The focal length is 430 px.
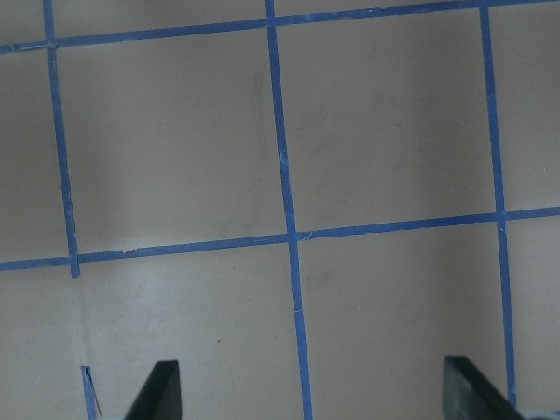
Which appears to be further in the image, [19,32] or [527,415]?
[527,415]

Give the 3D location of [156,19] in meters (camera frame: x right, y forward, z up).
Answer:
(-0.135, 0.470, 0.208)

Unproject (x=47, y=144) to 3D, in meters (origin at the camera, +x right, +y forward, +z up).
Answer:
(-0.256, 0.474, 0.072)

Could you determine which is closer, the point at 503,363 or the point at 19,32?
the point at 19,32

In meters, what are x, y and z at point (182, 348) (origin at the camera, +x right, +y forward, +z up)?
(-0.111, 0.488, -0.157)

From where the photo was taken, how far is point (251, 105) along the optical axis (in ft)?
1.567

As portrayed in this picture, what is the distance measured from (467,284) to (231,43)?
0.378 metres

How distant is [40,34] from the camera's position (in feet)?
1.535

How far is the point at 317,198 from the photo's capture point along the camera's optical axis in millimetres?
484

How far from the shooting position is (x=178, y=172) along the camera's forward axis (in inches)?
18.86

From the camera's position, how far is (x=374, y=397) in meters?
0.496

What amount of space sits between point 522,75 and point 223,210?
1.196 feet

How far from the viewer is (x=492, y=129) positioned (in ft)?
1.590

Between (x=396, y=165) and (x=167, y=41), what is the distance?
28.7 centimetres

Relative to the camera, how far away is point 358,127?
481mm

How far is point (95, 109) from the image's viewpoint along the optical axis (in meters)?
0.474

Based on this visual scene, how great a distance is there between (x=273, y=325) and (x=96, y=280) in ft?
0.673

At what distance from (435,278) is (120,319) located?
1.177 ft

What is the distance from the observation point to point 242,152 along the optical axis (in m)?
0.480

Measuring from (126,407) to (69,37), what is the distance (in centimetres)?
41.7
